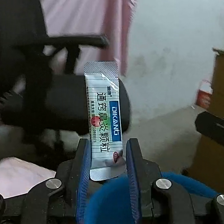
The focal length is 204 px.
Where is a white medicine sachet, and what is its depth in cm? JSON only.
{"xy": [105, 121], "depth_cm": 13.7}
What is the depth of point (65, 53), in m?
1.045
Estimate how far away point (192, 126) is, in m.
1.691
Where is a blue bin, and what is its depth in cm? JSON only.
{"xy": [191, 184], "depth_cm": 37.5}
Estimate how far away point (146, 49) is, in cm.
147.7
